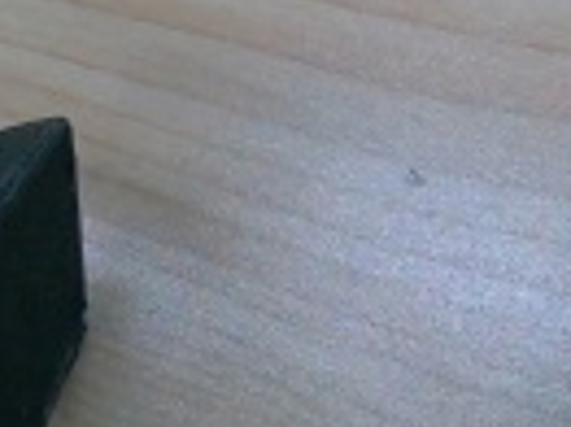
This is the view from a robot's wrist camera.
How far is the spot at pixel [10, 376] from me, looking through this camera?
approx. 76 millimetres
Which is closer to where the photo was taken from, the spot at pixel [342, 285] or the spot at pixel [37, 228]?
the spot at pixel [37, 228]
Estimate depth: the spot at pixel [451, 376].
approx. 104 millimetres
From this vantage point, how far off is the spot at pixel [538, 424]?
approx. 101 millimetres
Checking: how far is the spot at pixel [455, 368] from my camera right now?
approx. 104 millimetres
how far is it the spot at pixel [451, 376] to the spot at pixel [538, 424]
approx. 10 millimetres
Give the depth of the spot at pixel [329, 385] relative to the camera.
approx. 103 millimetres
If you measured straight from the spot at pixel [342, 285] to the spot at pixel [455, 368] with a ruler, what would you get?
approx. 16 millimetres
